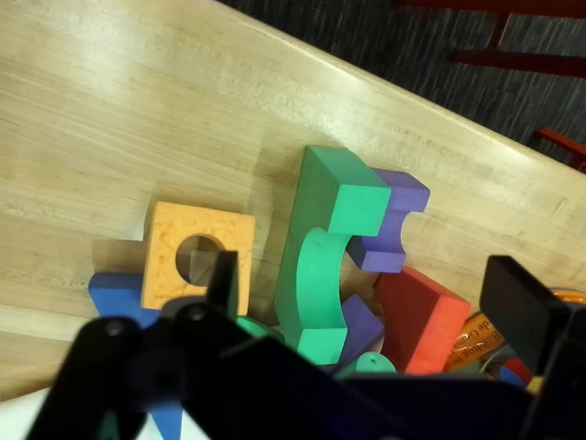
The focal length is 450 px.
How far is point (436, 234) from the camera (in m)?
0.419
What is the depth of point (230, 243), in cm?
33.5
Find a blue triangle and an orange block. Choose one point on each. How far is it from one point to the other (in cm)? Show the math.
Blue triangle: at (113, 288), depth ≈ 32.6 cm
Orange block: at (425, 310), depth ≈ 36.0 cm
Offset across the image ≈ 23.9 cm
Depth offset = 36.0 - 32.6 = 3.4 cm
Distance = √(offset across the image² + depth offset²) = √(23.9² + 3.4²) = 24.1 cm
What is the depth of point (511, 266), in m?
0.146
